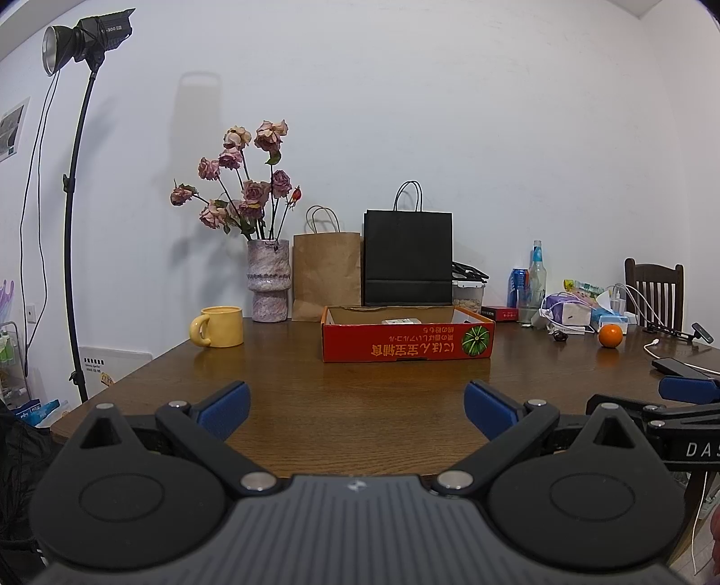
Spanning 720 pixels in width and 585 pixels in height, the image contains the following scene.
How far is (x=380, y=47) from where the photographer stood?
964 millimetres

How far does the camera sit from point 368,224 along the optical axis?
94.3 centimetres

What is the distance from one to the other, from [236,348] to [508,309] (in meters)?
0.802

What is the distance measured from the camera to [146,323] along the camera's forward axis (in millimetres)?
1064

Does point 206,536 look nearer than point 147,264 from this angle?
Yes

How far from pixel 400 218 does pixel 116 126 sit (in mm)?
1203

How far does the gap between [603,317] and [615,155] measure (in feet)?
2.667

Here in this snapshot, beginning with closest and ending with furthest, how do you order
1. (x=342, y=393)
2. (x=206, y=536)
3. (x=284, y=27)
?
(x=206, y=536) → (x=342, y=393) → (x=284, y=27)

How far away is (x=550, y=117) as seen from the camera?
3.292 feet

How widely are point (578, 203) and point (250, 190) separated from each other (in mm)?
1146

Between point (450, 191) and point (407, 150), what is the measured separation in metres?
0.198

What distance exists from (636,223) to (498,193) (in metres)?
0.730

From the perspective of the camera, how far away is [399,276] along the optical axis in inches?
37.59

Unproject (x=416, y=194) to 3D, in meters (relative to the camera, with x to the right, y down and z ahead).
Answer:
(0.185, -0.340, 1.033)

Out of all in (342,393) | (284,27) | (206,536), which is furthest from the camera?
(284,27)

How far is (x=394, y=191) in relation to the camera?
103.2 cm

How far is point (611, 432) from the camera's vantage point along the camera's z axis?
72mm

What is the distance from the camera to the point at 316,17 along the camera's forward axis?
0.938m

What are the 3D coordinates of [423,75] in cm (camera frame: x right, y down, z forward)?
(23.1, -79.6, 98.1)

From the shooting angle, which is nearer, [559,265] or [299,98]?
[299,98]

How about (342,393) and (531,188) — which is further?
(531,188)

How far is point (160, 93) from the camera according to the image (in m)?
0.955

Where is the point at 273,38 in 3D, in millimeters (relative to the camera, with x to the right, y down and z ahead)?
(-319, -980, 946)
